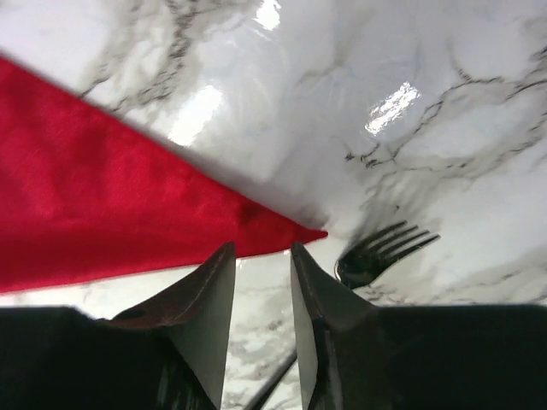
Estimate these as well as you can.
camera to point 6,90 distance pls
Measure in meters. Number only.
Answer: 0.147
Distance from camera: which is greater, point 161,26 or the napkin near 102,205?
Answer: napkin near 102,205
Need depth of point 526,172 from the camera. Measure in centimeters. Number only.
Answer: 14.5
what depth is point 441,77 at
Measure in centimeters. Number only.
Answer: 13.0
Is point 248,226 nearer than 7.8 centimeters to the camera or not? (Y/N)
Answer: N
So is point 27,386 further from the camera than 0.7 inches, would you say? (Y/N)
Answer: Y
